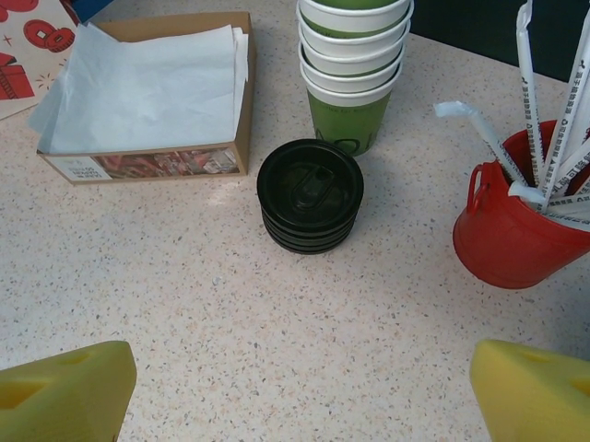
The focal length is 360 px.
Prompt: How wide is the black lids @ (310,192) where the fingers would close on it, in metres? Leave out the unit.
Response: 0.090

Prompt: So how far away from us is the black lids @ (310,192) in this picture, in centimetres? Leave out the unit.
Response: 32.0

